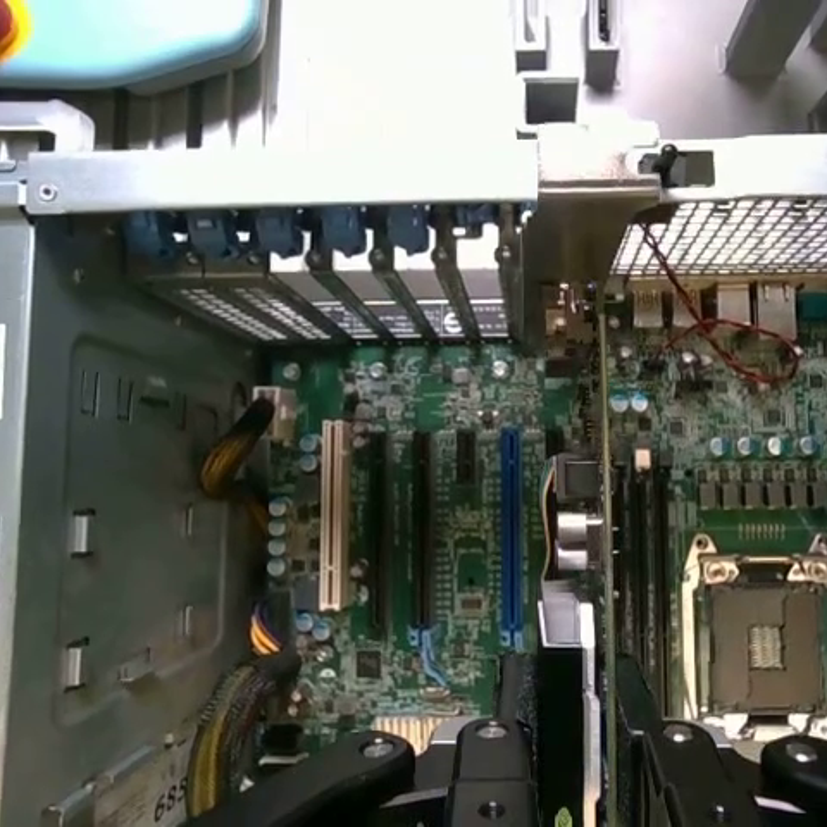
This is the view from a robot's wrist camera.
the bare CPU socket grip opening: 49mm
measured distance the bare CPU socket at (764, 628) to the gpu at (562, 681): 228mm
